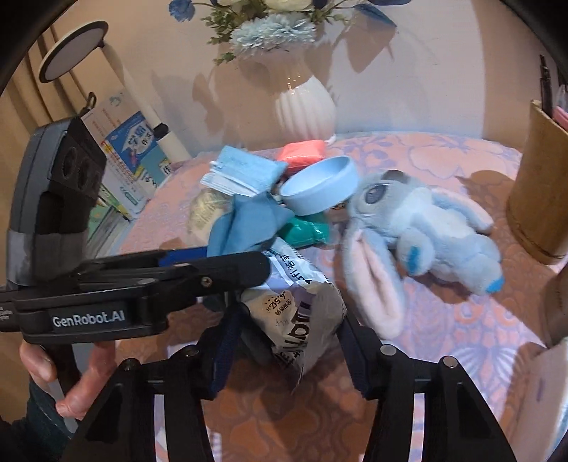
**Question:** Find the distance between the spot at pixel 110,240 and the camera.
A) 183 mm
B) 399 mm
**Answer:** B

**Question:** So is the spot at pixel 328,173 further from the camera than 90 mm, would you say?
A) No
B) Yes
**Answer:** B

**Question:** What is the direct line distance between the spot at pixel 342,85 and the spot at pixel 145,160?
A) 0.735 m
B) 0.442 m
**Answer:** B

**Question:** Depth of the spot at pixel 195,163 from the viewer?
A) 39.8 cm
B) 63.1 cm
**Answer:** A

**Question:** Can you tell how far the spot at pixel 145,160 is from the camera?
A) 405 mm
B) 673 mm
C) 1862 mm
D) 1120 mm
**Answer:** A

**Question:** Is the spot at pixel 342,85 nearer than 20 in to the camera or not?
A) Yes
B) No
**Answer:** A

